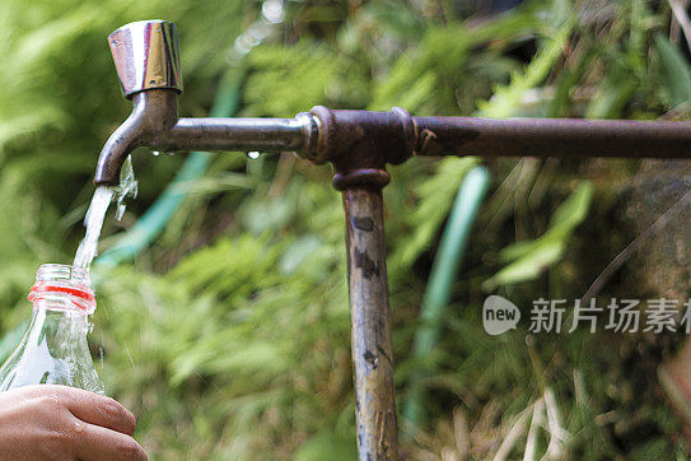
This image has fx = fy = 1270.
Operator: Tell me the width of the metal faucet at pixel <162, 106> in the real world. In inches, please. Format: JSON
Robot: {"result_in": 4}
Operator: Compute the depth of the metal faucet at pixel <162, 106> in camera coordinates. In inches, please. Format: JSON
Robot: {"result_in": 22}
Operator: Could you estimate how far the red plastic ring on bottle at pixel <65, 289> is from the camera? In inches, please. Format: JSON
Robot: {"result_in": 22}
